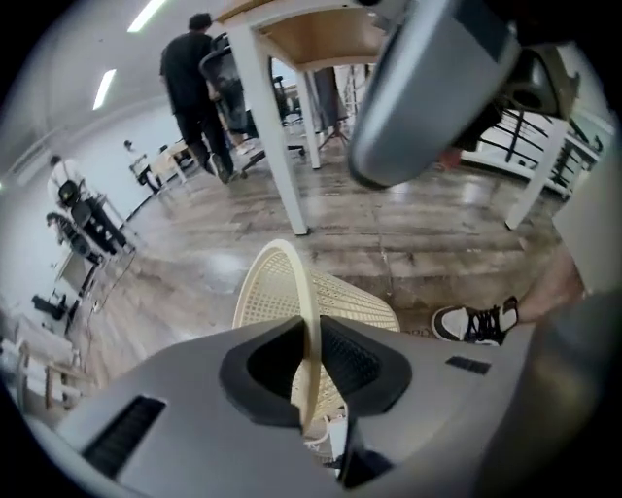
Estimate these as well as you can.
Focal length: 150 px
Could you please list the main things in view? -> Gripper, basket, tables, office chair, people, shoe
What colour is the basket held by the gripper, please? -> Pale yellow or cream
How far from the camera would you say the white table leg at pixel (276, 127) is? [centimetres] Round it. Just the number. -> 31
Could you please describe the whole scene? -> A wide-angle view shows a gripper with dark fingertips grasping the rim of a perforated basket in a room with a wood-look floor. Tables and an office chair stand nearby, and several people are in the background. Someone's leg and sneaker are visible on the right.
